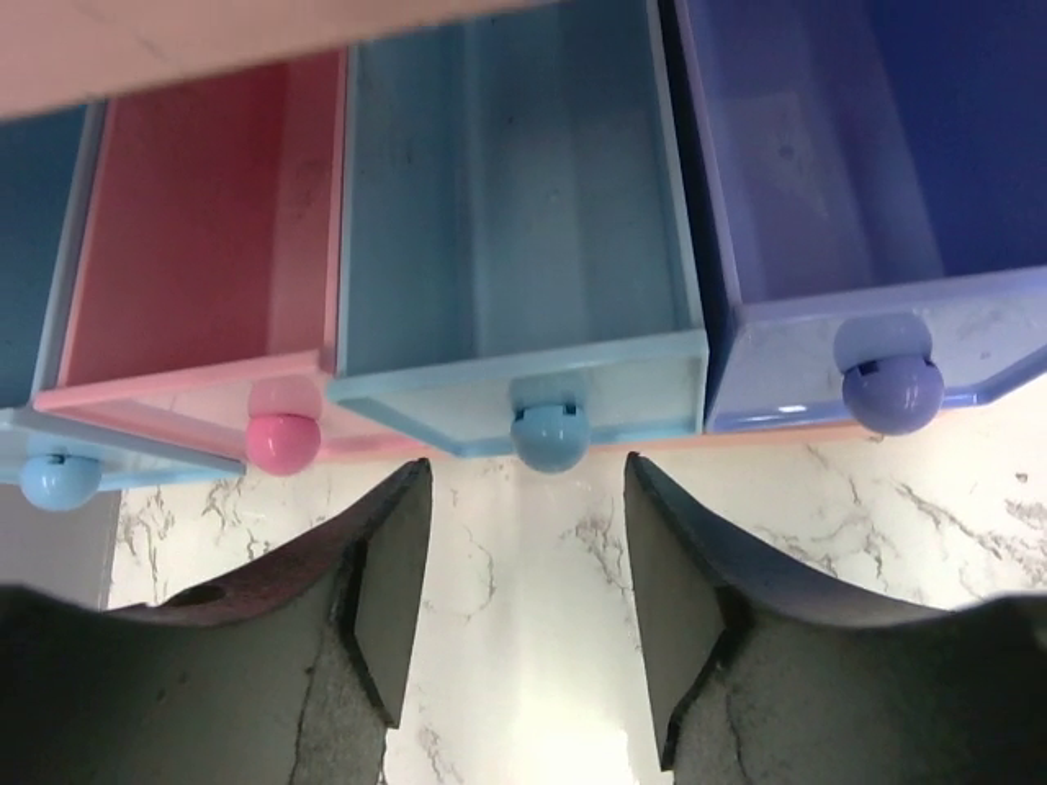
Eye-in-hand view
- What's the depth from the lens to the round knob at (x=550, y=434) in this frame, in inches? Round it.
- 6 in.
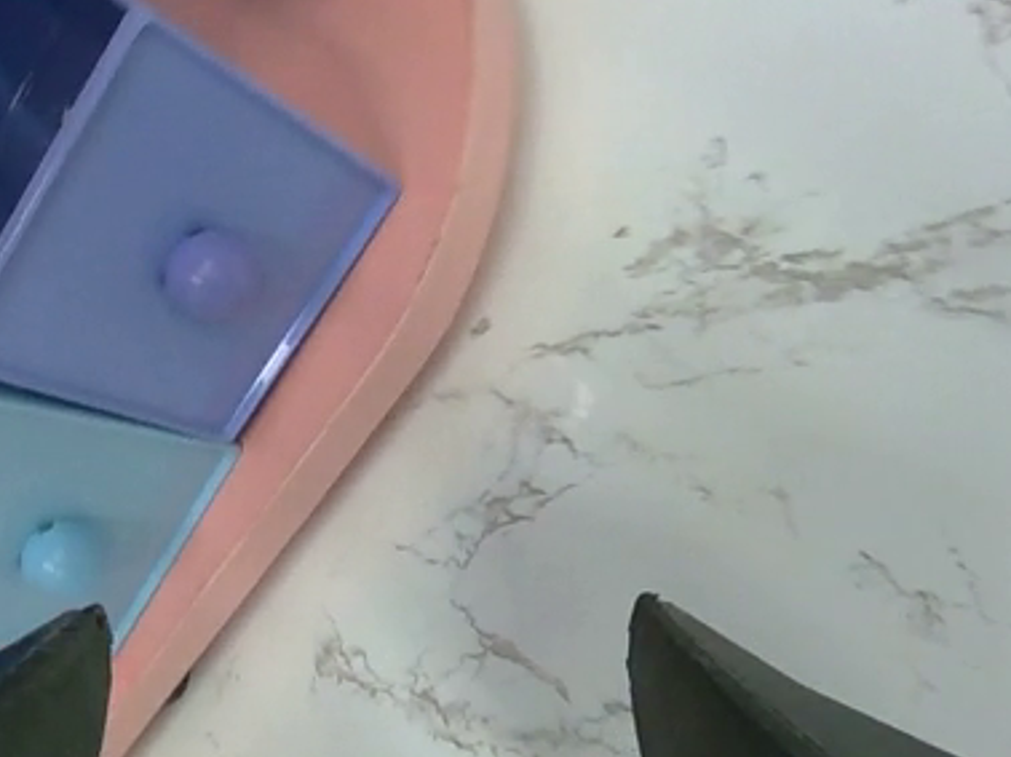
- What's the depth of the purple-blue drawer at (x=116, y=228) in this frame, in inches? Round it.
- 8 in.
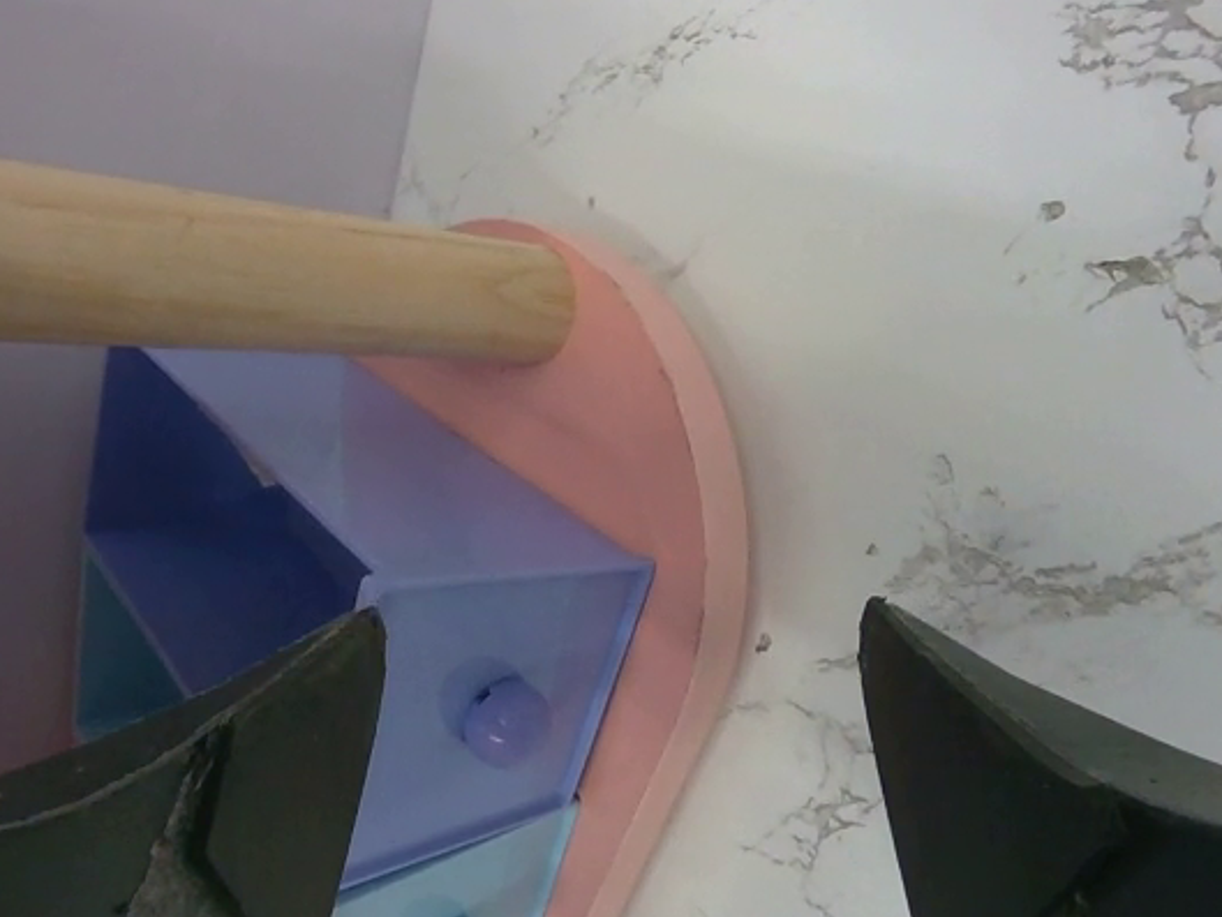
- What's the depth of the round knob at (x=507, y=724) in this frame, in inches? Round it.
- 8 in.
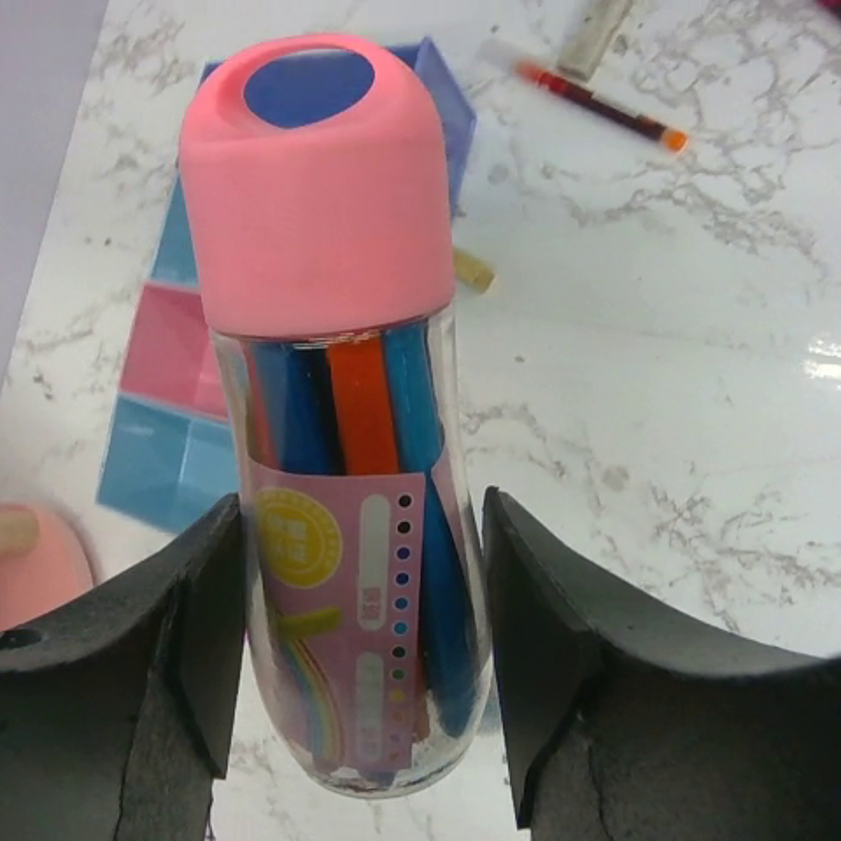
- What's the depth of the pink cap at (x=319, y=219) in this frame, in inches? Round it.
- 4 in.
